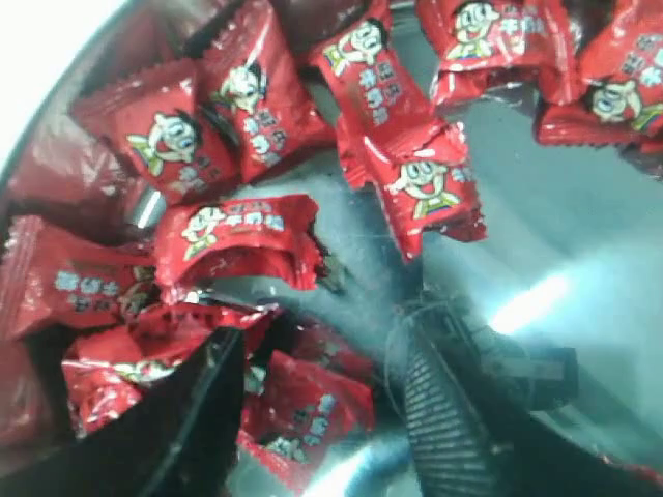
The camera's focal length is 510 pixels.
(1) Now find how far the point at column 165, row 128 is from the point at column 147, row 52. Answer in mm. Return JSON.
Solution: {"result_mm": 18}
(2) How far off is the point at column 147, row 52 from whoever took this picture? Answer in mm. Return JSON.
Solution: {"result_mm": 120}
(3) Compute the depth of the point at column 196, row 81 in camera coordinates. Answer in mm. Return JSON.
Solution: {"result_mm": 121}
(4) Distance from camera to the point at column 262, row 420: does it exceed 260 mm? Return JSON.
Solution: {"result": false}
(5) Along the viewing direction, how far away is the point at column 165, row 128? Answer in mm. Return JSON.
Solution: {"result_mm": 121}
